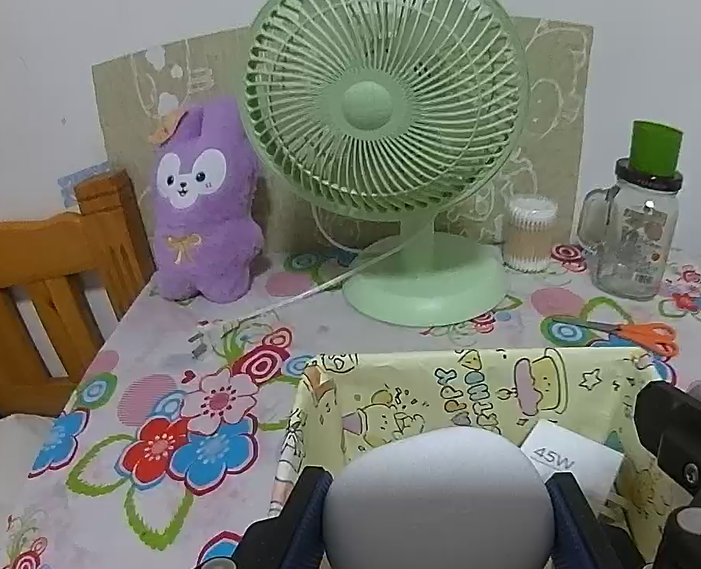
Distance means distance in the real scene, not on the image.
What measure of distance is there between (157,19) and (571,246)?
581 mm

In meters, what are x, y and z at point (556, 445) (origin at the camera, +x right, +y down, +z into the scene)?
(0.111, 0.087, 0.233)

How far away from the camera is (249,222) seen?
1.675 ft

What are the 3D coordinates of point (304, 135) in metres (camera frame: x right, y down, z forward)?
(-0.036, -0.109, 0.339)

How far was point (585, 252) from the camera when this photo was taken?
21.26 inches

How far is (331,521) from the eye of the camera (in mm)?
97

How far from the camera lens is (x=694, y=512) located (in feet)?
0.161

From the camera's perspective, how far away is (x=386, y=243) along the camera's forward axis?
0.530m

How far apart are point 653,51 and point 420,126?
37.4 centimetres

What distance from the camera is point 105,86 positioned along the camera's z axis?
0.510m

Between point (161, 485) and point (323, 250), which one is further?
point (323, 250)

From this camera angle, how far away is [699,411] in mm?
83

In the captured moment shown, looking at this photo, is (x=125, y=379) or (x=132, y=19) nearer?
(x=125, y=379)

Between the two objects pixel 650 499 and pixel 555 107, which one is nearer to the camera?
pixel 650 499

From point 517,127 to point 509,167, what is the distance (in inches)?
9.13

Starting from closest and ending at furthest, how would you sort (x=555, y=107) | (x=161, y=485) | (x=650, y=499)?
(x=650, y=499), (x=161, y=485), (x=555, y=107)

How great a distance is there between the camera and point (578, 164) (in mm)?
528

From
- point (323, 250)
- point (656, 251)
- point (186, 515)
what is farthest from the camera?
point (323, 250)

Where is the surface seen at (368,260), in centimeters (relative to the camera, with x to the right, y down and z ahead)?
(1.8, -2.4, 49.0)

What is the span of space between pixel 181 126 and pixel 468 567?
52.4 centimetres

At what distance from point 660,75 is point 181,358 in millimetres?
622

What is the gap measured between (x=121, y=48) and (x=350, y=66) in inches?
14.47

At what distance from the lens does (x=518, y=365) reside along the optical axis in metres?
0.246
